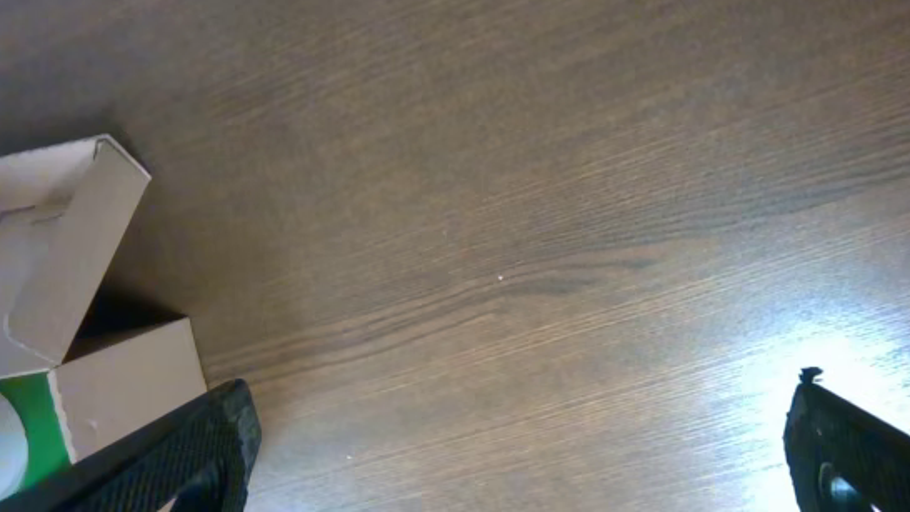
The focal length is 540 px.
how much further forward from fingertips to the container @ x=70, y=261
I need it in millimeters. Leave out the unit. 192
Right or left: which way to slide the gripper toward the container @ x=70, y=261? left
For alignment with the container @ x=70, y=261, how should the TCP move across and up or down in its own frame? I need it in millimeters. left: 259; down: 82
